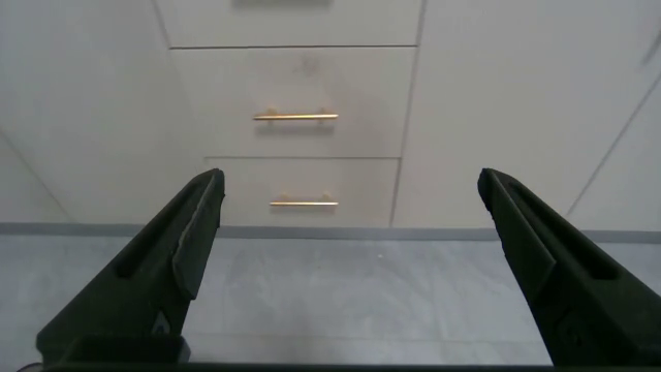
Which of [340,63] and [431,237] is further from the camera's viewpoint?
[431,237]

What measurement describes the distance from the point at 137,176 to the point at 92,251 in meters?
0.319

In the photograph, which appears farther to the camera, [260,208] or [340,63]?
[260,208]

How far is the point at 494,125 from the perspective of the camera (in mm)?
663

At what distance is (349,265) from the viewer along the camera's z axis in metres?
0.880

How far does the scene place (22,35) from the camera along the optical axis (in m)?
0.563

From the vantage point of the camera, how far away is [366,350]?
2.421 feet

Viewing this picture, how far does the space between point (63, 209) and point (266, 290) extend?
57.4 centimetres

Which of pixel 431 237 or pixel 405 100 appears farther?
pixel 431 237

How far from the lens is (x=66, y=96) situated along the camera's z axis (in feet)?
2.099

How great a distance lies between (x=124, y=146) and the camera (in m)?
0.716

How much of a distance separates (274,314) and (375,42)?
0.614 m

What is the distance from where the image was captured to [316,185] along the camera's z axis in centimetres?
78.3

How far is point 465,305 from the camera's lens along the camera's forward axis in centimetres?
80.5

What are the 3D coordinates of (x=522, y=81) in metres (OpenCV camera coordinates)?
(0.347, -0.188, 0.599)

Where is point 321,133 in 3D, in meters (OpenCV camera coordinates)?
(-0.013, -0.105, 0.683)

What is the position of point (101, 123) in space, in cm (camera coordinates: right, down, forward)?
(-45.8, -12.7, 67.9)

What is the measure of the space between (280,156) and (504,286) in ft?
2.088

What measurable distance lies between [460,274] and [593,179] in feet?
1.223

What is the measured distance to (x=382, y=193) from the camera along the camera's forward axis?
2.621 feet

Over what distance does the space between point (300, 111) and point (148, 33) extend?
0.923ft
